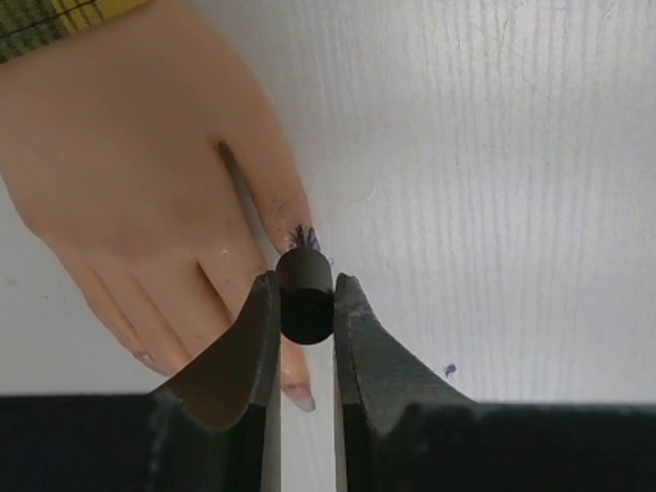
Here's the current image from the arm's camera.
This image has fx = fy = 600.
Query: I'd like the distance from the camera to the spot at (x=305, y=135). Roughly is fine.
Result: The camera is 194mm from the spot at (x=305, y=135).
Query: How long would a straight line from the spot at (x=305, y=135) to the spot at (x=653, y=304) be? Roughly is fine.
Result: The distance is about 140mm.
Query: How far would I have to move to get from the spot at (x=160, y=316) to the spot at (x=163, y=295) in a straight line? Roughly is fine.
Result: Best guess: 13mm.
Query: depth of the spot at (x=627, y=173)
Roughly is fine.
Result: 198mm or so.
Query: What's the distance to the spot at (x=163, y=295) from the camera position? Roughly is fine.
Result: 192mm.
